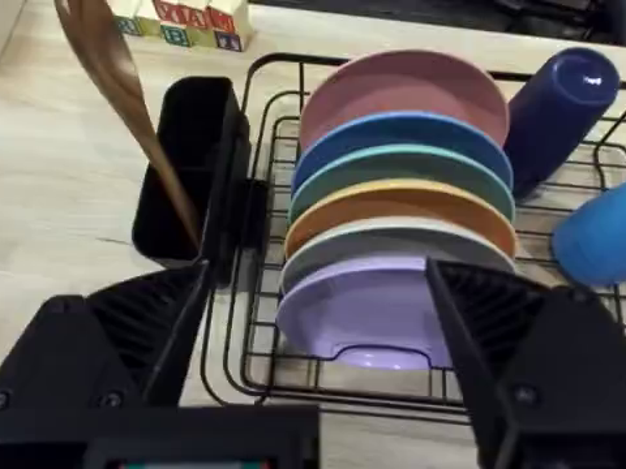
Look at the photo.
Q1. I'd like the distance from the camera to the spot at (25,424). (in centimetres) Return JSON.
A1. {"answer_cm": 10.8}

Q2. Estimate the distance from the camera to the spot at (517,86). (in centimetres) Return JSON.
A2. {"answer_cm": 53.2}

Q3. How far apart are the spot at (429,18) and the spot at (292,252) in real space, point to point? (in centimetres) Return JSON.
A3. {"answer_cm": 156.4}

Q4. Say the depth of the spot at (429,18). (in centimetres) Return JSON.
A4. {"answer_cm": 165.5}

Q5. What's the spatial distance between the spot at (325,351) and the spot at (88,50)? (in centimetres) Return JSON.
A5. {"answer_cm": 28.4}

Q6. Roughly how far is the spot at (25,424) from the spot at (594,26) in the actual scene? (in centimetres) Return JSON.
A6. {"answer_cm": 151.3}

